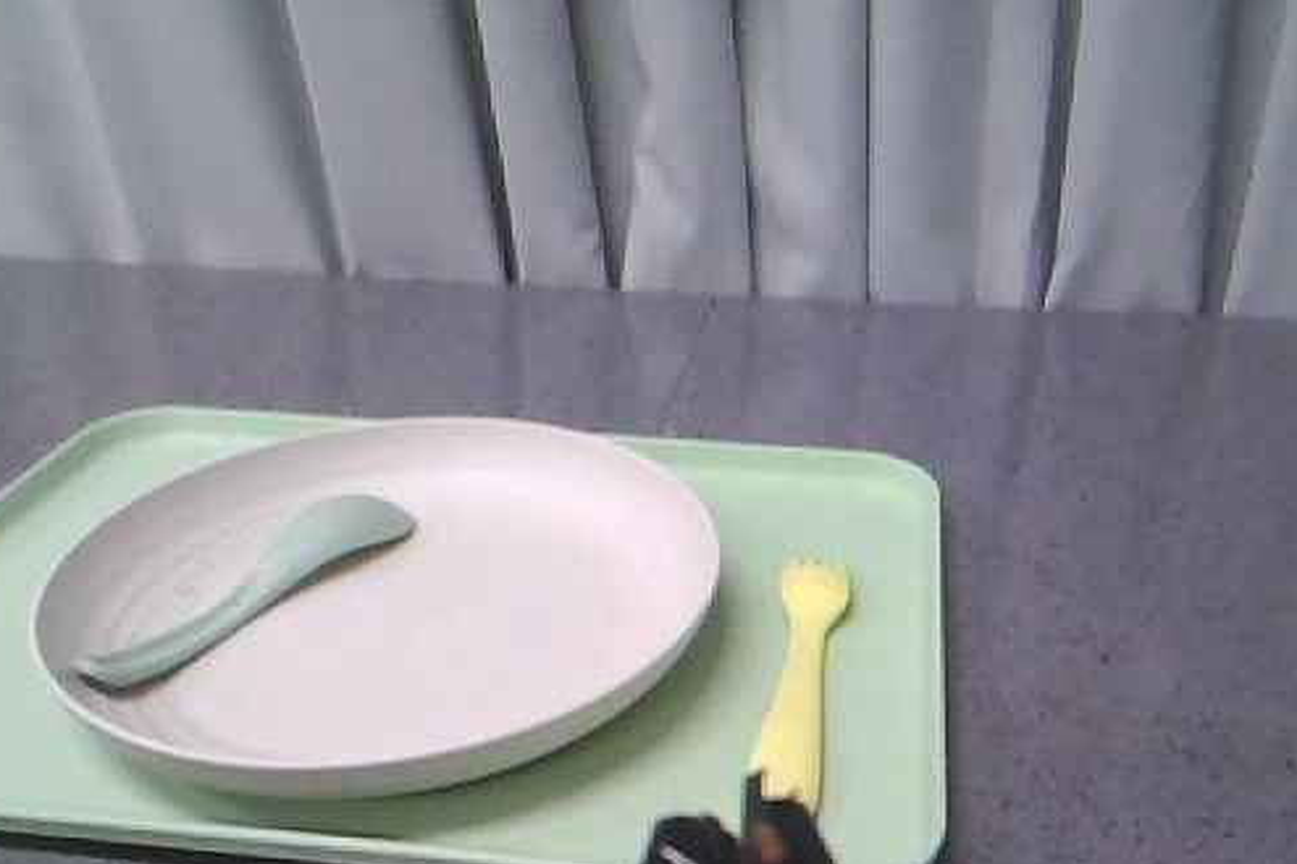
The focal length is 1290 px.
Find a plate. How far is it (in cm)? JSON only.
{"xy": [552, 579], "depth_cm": 48.2}
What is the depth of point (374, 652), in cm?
43.9
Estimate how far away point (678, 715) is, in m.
0.413
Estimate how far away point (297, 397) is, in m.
0.645
